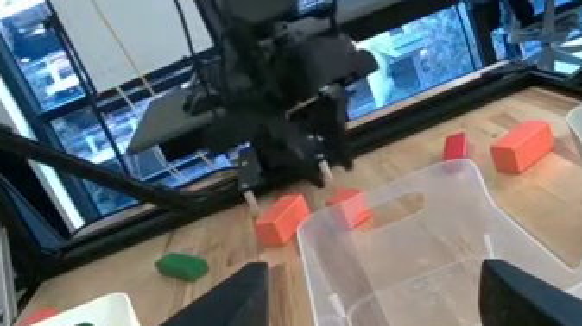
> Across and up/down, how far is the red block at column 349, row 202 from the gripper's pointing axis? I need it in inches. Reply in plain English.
The in-plane displacement from the gripper axis to the red block at column 349, row 202 amounts to 0.2 inches to the right and 4.2 inches down.
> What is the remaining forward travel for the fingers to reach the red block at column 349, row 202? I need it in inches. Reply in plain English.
Measured along the approach axis, the fingertips are short of the red block at column 349, row 202 by 12.0 inches.
